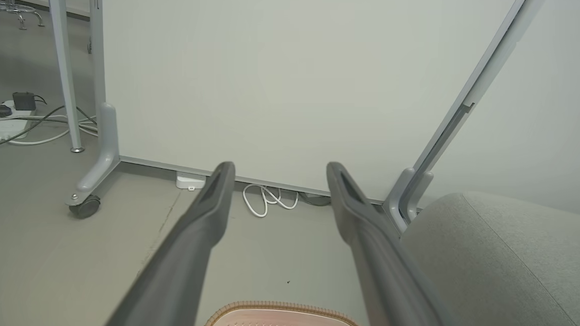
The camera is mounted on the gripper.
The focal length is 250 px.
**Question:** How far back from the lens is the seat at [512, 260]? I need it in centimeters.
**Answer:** 42.3 cm

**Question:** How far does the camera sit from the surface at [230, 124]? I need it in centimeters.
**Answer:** 70.2 cm

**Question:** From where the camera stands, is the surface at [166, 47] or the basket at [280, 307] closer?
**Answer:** the basket at [280, 307]

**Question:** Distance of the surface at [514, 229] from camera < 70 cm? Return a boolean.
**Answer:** true

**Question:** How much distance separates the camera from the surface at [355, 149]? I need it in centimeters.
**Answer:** 78.4 cm

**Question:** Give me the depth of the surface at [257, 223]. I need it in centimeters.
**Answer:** 76.8 cm

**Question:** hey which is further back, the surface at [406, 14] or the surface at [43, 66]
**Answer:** the surface at [43, 66]

